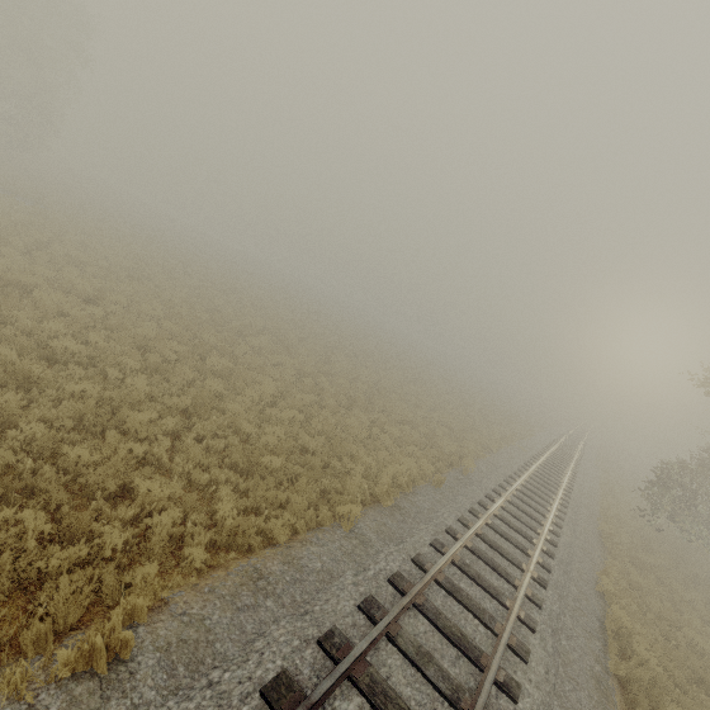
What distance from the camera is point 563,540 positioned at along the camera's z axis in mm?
13583

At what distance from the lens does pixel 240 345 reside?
18020mm

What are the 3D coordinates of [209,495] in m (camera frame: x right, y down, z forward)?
(-2.94, 2.83, 8.39)

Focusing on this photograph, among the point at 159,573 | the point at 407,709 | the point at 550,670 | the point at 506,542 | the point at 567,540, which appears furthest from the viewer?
the point at 567,540

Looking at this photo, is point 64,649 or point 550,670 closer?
point 64,649

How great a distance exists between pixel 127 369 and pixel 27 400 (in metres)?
2.70

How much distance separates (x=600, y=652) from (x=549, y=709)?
347 centimetres

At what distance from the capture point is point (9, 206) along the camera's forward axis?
2161cm

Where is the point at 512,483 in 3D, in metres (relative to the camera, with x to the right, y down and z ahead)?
(6.46, 5.25, 16.65)

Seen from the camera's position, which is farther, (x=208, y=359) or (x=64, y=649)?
(x=208, y=359)

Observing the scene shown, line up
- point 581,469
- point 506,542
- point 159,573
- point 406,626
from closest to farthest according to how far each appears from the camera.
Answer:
point 159,573 < point 406,626 < point 506,542 < point 581,469

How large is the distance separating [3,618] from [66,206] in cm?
3115

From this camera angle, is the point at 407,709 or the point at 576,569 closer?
the point at 407,709

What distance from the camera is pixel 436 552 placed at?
9.12 metres

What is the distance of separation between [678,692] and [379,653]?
25.6ft

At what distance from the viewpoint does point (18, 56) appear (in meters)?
31.1

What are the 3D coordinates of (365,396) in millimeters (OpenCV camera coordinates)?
(549, 2019, 20092)

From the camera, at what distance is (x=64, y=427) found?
7893 mm

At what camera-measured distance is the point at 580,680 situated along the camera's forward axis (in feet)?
25.2

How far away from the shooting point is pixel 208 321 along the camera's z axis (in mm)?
18858

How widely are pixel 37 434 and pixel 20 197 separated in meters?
27.6

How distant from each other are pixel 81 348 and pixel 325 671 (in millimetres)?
9165
